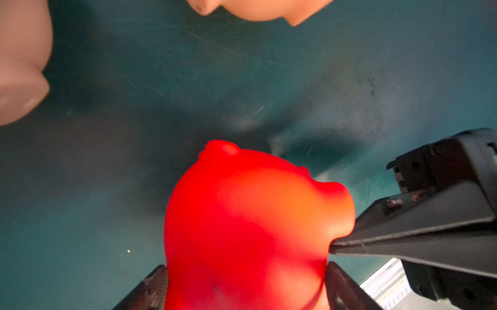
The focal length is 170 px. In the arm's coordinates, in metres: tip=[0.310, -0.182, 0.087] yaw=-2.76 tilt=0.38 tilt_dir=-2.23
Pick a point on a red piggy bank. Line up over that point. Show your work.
Red piggy bank: at (254, 221)
Where the gripper would land: (246, 258)
Gap right in the image ≈ 0.003 m
Gap up in the image ≈ 0.024 m
Image right, in the arm's axes = (cos(yaw), sin(yaw)) = (cos(-2.76), sin(-2.76)) = (-0.928, -0.372)
Image up, in the arm's axes = (-sin(yaw), cos(yaw)) = (0.372, -0.928)
Move = gap right * image right + gap up * image up = 0.003 * (-0.928, -0.372) + 0.024 * (0.372, -0.928) = (0.006, -0.023) m
New position = tip + move = (0.310, -0.182) + (0.006, -0.023) = (0.316, -0.205) m
Distance to move = sqrt(0.006^2 + (-0.023)^2) = 0.024 m
Lined up before moving (within 0.02 m)? 0.024 >= 0.02, so no
